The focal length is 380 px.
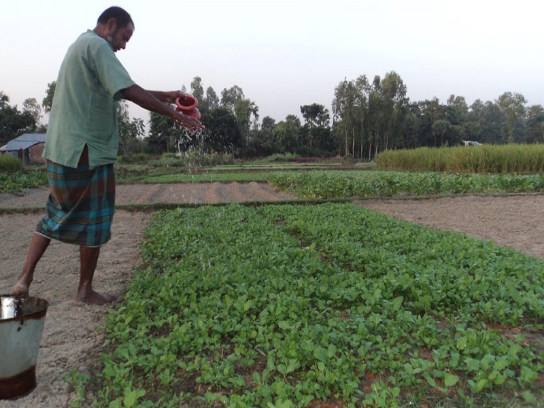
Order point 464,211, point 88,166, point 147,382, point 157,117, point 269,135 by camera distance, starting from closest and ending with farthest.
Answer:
point 147,382 < point 88,166 < point 464,211 < point 157,117 < point 269,135

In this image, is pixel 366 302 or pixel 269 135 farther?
pixel 269 135

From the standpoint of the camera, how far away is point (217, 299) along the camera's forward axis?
108 inches

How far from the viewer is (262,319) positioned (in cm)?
244

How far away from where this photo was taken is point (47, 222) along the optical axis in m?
2.49

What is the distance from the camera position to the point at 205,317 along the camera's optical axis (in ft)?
8.12

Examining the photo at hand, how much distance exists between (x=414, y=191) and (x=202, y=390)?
33.1 ft

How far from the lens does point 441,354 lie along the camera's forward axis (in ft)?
6.71

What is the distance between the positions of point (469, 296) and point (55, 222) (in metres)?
3.00

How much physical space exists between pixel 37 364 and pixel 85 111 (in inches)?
62.8

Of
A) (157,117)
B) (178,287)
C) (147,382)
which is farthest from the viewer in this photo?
(157,117)

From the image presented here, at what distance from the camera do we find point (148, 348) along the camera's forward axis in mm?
2135

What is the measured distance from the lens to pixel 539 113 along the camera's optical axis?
52.7 meters

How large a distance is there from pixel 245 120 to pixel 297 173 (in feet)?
104

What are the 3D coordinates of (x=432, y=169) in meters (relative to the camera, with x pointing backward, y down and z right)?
(-18.48, -1.66, 7.75)

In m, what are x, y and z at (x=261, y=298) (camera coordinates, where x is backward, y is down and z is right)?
(-2.76, 0.69, -0.08)

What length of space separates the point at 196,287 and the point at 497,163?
1559 centimetres

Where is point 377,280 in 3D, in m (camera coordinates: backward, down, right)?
(-3.15, 0.63, 0.87)

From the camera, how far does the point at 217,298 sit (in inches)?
108

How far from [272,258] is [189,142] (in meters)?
3.78

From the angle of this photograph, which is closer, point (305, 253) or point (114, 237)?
point (305, 253)

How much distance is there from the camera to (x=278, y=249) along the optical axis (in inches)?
163

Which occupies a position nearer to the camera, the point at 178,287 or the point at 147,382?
the point at 147,382
